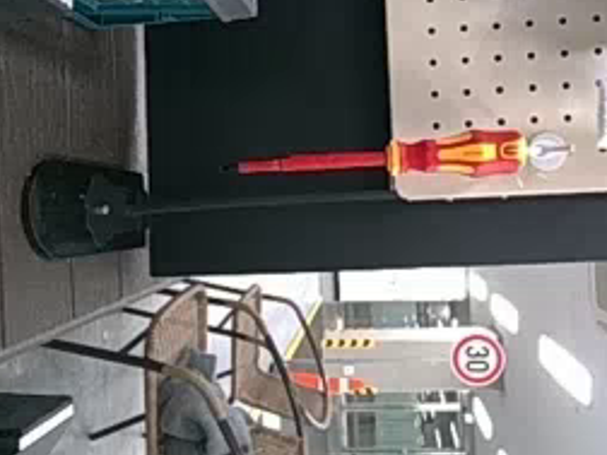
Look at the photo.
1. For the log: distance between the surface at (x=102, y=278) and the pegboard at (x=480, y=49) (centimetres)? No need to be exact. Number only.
40
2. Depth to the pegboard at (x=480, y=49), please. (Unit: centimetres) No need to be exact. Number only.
46
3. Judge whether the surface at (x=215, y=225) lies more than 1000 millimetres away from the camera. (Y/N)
N
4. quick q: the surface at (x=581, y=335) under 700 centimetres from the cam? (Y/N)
Y
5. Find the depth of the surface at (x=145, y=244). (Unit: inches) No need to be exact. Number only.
22
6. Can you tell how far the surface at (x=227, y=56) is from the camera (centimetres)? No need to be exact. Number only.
54
